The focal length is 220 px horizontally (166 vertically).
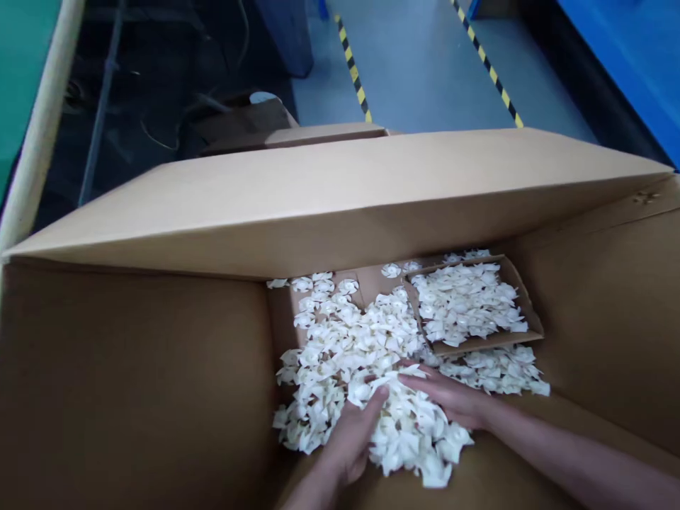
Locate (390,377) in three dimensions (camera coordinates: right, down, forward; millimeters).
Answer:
(79, 251, 340)

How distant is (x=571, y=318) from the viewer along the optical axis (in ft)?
0.968

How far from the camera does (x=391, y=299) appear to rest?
472mm

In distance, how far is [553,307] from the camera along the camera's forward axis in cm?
32.4

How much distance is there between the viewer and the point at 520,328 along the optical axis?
0.374m

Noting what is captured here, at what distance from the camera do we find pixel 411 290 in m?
0.424

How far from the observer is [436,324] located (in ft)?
1.370

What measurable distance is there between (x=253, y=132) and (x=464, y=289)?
1.041 metres

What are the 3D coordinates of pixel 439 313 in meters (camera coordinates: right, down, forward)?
(0.197, 0.154, 0.418)

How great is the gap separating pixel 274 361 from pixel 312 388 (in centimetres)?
10.5

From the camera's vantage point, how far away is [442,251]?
48.8 cm

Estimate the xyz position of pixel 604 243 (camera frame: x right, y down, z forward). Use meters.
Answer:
(0.329, -0.018, 0.222)

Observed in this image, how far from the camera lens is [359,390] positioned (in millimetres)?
336

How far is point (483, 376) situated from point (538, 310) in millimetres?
223

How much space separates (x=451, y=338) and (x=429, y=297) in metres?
0.109

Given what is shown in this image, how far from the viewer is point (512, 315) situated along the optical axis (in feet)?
1.260
